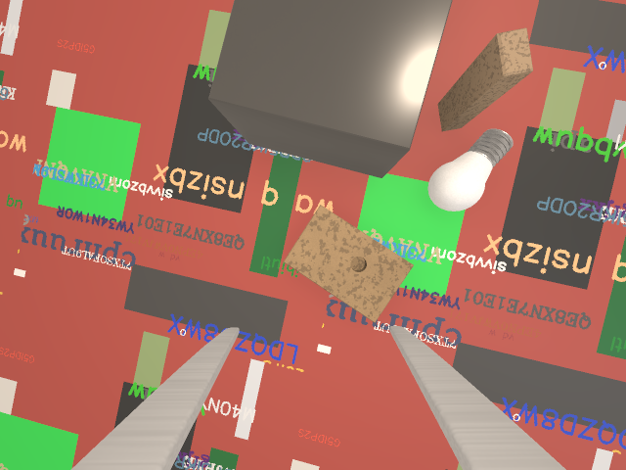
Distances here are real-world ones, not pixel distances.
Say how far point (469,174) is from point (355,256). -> approximately 73 mm
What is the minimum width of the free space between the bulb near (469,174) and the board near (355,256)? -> approximately 36 mm
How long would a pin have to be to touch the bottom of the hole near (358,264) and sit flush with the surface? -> approximately 7 mm
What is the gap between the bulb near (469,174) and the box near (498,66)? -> approximately 10 mm
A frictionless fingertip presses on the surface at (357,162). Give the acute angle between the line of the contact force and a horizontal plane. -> approximately 0°
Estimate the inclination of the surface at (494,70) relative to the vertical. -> approximately 0°
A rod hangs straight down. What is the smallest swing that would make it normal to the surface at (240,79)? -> approximately 0°
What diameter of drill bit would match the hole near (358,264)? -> approximately 10 mm
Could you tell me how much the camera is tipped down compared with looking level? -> approximately 86°
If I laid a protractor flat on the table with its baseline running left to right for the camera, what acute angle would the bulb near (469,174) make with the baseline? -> approximately 48°
